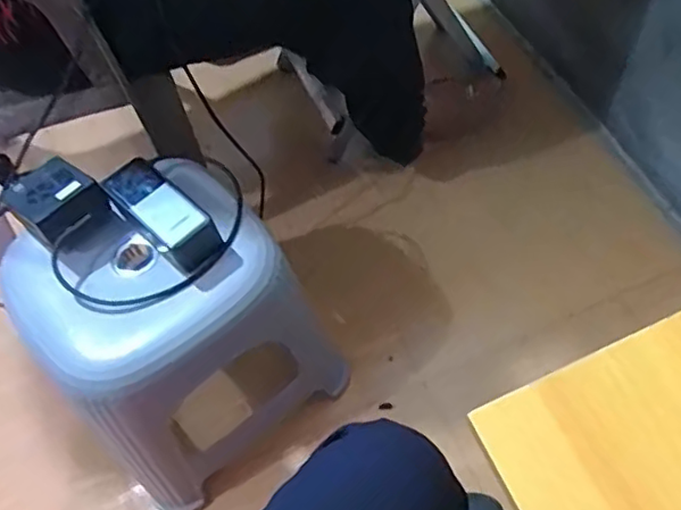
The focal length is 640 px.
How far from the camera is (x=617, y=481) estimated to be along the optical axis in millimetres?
337

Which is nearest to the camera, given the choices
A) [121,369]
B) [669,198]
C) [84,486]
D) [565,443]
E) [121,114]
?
[565,443]

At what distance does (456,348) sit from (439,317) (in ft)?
0.179

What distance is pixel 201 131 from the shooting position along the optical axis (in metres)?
1.169

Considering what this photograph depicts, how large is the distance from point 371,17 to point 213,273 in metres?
0.406

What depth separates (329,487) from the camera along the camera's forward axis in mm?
394

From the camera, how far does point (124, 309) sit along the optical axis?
64.5cm

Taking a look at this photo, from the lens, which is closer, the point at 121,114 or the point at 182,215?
the point at 182,215

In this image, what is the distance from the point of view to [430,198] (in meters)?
1.075

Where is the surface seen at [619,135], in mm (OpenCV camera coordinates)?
(475, -204, 1047)

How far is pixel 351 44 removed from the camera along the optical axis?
85.4 cm

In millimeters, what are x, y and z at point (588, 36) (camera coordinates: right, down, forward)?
(469, -414, 1170)

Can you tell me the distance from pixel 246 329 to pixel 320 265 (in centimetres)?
32.8

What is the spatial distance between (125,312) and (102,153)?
61.5 centimetres

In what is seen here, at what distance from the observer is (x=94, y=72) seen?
79.0 centimetres

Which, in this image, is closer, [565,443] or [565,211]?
[565,443]

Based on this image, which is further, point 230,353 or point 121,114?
point 121,114

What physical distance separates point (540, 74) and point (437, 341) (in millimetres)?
688

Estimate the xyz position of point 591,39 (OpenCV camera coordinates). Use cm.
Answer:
(47.5, -40.8, 116.7)

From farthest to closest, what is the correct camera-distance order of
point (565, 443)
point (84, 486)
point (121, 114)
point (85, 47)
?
1. point (121, 114)
2. point (84, 486)
3. point (85, 47)
4. point (565, 443)

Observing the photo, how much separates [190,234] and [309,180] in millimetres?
467

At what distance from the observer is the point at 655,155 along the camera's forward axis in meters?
0.975

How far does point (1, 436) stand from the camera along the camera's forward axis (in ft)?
2.895
